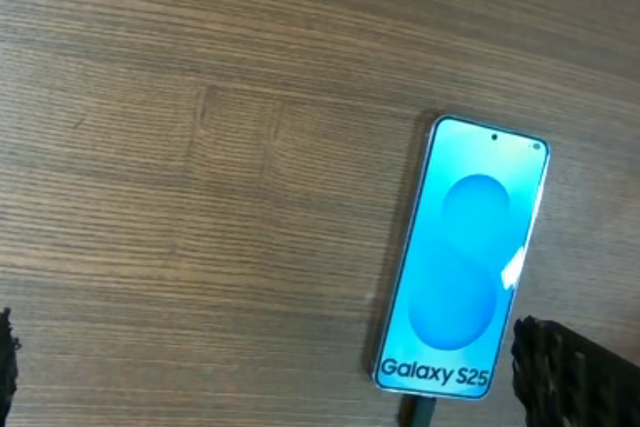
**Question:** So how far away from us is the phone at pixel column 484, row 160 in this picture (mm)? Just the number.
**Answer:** 280

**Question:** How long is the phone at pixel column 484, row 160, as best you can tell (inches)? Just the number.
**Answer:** 5.7

